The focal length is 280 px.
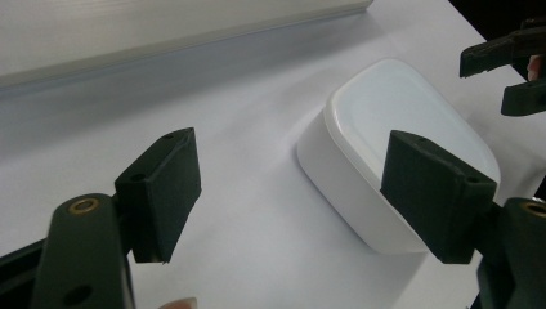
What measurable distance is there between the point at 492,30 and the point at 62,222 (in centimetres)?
78.9

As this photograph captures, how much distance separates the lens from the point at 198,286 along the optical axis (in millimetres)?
160

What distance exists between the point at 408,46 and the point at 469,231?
358 mm

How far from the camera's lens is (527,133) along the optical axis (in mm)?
385

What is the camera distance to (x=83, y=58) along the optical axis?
17.8 centimetres

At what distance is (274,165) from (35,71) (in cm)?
16.2

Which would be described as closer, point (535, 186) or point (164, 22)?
point (164, 22)

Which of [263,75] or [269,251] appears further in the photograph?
[263,75]

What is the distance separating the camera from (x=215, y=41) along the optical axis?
245 mm

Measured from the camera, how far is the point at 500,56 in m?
0.236

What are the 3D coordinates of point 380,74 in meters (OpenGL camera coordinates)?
(0.079, 0.059, -0.204)

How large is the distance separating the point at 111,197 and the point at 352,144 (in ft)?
0.427

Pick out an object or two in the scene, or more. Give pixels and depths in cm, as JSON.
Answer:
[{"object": "container", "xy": [399, 110], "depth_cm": 19.6}]

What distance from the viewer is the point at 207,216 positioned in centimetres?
18.0

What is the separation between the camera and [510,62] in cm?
23.9

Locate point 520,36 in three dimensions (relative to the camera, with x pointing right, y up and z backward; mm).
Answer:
(204, 97, -228)

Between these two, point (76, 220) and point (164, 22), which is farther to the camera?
point (164, 22)

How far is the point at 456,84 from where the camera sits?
0.371 meters
